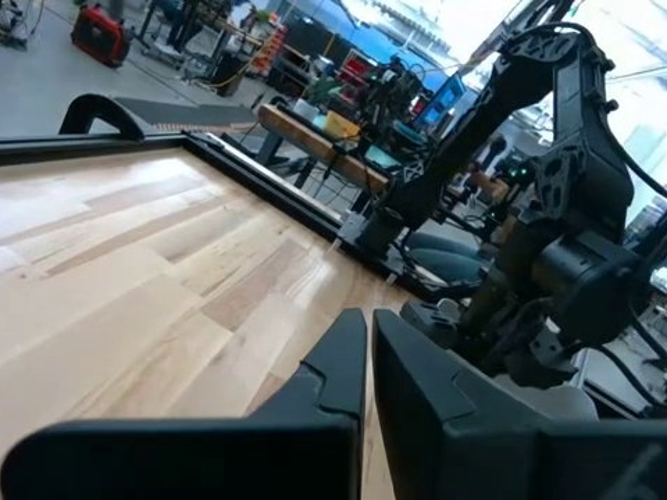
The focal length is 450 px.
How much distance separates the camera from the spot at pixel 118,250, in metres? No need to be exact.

0.42

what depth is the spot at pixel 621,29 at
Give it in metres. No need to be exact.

3.99

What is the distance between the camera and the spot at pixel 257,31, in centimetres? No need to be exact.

493

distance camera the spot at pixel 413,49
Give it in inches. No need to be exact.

182

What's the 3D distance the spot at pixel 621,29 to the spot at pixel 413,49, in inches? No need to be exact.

74

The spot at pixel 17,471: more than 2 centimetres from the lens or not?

yes

